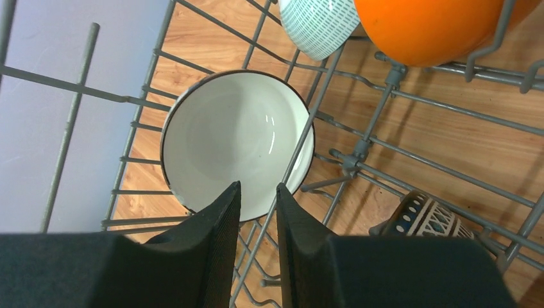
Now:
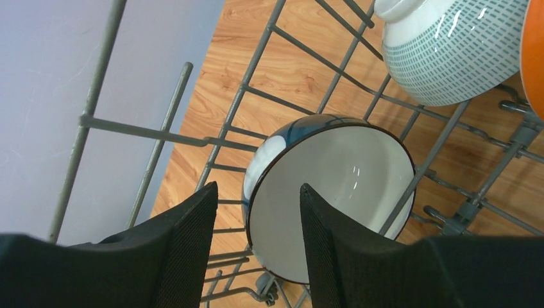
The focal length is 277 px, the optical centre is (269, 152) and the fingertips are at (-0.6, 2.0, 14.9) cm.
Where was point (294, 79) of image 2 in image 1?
[233, 66]
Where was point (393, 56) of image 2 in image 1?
[283, 18]
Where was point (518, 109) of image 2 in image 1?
[386, 56]
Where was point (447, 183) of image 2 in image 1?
[343, 126]
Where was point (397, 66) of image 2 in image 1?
[288, 27]
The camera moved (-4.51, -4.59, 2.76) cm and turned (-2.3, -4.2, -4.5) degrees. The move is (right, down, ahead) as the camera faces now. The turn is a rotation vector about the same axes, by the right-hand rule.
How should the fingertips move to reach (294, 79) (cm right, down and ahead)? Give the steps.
In image 1: (233, 66)
Lens distortion: small
With the camera's turn undone = (233, 66) rotated by (2.3, 4.2, 4.5) degrees = (260, 52)
Disparity in x = 260 − 294 = -34 px
Pixels from centre = 260 − 269 = -9 px
Depth = (focal length × move right − pixels from centre × move ahead) ÷ disparity = (277 × (-4.51) − (-9) × 2.76) ÷ (-34) = (-1249.27 − (-24.84)) ÷ (-34) = -1224.43 ÷ (-34) = 36.0 cm
Right of the camera = (x − centre x) × depth ÷ focal length = (294 − 269) × 36.0 ÷ 277 = 3.2 cm
Down from the camera = (y − centre y) × depth ÷ focal length = (79 − 152) × 36.0 ÷ 277 = -9.5 cm
Offset = (right, down, depth) − fingertips = (3.2, -9.5, 36.0) − (-0.6, 2.0, 14.9) = (3.8, -11.5, 21.1) cm
Between the fingers? no
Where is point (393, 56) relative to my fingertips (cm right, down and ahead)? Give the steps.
In image 1: (283, 18)
Lens distortion: small
With the camera's turn undone = (283, 18) rotated by (2.3, 4.2, 4.5) degrees = (315, 5)
Disparity in x = 315 − 393 = -78 px
Pixels from centre = 315 − 269 = 46 px
Depth = (focal length × move right − pixels from centre × move ahead) ÷ disparity = (277 × (-4.51) − 46 × 2.76) ÷ (-78) = (-1249.27 − 126.96) ÷ (-78) = -1376.23 ÷ (-78) = 17.6 cm
Right of the camera = (x − centre x) × depth ÷ focal length = (393 − 269) × 17.6 ÷ 277 = 7.9 cm
Down from the camera = (y − centre y) × depth ÷ focal length = (56 − 152) × 17.6 ÷ 277 = -6.1 cm
Offset = (right, down, depth) − fingertips = (7.9, -6.1, 17.6) − (-0.6, 2.0, 14.9) = (8.5, -8.1, 2.7) cm
Between the fingers? no
